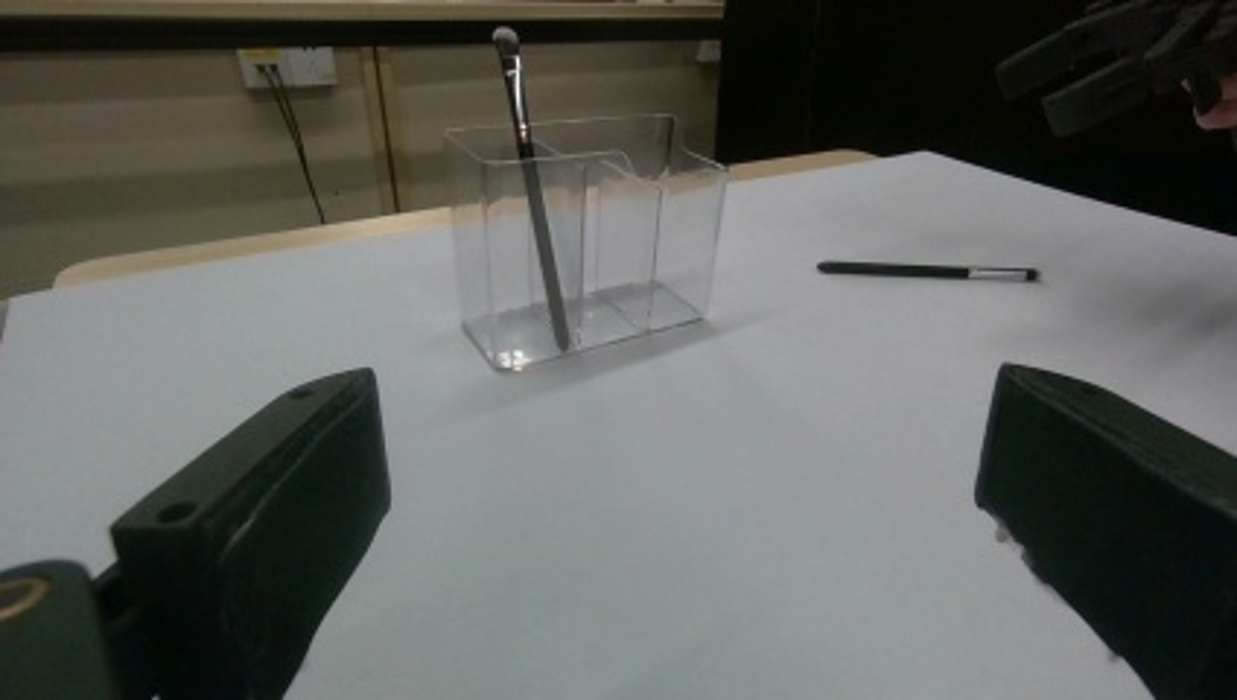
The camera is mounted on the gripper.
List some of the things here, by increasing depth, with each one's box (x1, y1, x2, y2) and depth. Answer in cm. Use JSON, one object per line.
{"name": "clear plastic organizer", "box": [446, 114, 726, 370], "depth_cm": 29.3}
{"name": "white wall socket", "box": [236, 47, 338, 88], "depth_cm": 125.7}

